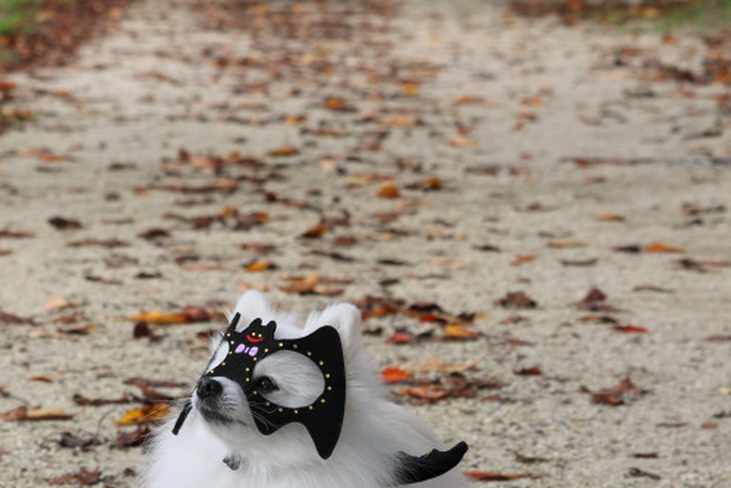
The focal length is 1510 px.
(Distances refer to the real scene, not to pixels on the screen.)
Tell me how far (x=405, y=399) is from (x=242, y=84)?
932 centimetres

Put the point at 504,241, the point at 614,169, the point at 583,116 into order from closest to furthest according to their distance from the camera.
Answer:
the point at 504,241 < the point at 614,169 < the point at 583,116

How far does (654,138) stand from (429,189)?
2.63 metres

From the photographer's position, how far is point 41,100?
13330 mm

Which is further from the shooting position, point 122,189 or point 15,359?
point 122,189

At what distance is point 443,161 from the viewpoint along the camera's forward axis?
10779 mm

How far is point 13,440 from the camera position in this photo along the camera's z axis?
17.2ft

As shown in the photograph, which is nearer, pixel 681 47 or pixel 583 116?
pixel 583 116

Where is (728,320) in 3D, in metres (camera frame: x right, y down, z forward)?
(1.64, 0.35, 6.87)

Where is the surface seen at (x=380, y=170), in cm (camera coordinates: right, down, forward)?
(10, -50, 1042)

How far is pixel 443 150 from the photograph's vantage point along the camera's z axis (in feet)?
36.9

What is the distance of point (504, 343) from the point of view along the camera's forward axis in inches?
257

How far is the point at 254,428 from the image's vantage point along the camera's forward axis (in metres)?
2.71

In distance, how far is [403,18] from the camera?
21.3 metres

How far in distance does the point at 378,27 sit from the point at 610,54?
14.8ft

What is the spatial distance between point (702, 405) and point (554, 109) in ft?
25.3

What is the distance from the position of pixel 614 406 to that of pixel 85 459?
2.01 m

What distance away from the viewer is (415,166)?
34.7ft

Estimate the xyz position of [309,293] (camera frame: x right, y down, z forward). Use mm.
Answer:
(-266, 238, 7191)

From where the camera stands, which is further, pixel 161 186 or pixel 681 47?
pixel 681 47

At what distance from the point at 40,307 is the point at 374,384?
14.3ft

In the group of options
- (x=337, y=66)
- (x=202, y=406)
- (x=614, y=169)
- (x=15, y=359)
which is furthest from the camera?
(x=337, y=66)

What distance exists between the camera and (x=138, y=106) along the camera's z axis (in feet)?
43.7
